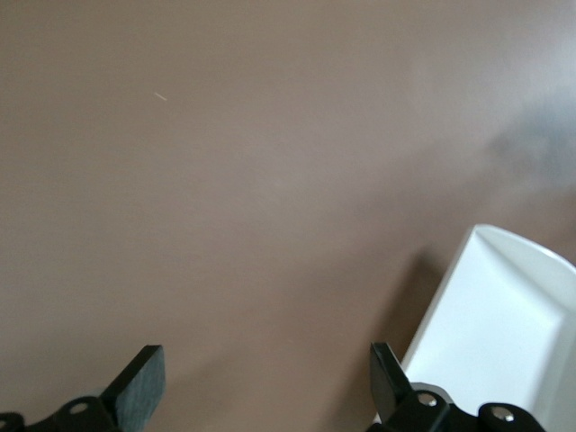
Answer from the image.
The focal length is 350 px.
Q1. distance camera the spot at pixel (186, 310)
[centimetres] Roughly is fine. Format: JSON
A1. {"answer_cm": 36}

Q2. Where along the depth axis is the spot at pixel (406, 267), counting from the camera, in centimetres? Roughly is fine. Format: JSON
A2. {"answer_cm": 46}

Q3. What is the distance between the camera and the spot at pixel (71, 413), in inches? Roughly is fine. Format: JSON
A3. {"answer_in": 4}

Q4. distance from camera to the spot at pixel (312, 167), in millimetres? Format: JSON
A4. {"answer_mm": 426}

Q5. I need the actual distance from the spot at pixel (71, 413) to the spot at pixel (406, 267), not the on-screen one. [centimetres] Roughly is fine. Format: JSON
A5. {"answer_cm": 42}

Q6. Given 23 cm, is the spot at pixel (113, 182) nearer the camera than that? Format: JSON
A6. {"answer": false}

